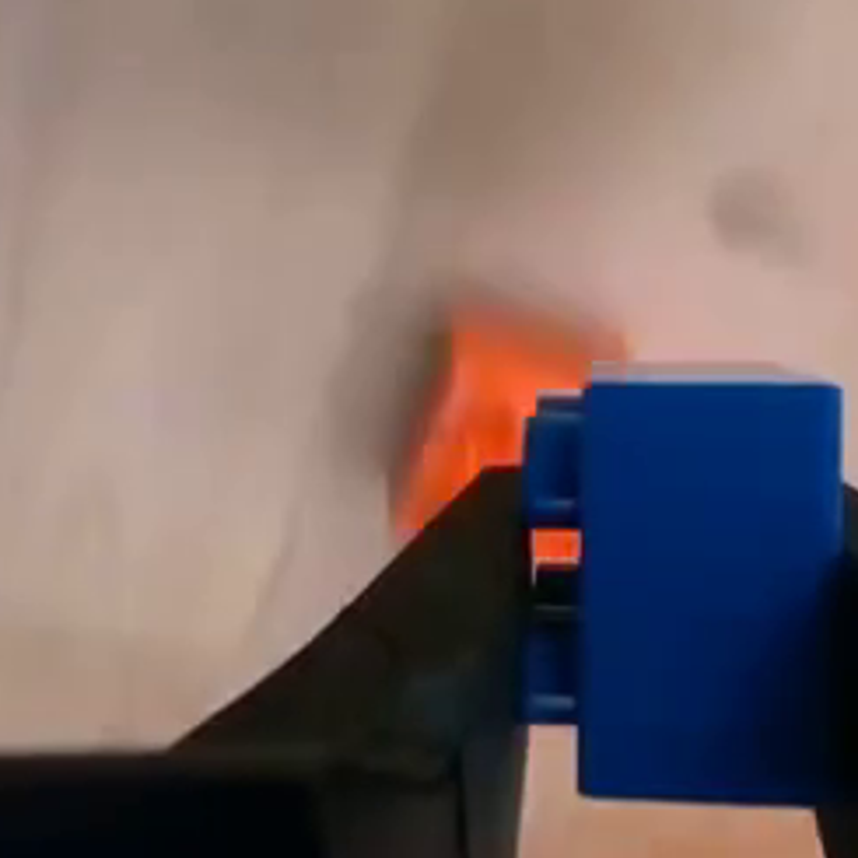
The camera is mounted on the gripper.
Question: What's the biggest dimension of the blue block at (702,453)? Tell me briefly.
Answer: Estimated 31 millimetres.

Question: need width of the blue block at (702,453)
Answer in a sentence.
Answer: I'd estimate 19 millimetres.

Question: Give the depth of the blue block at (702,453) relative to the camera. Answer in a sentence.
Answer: The blue block at (702,453) sits about 82 millimetres away.

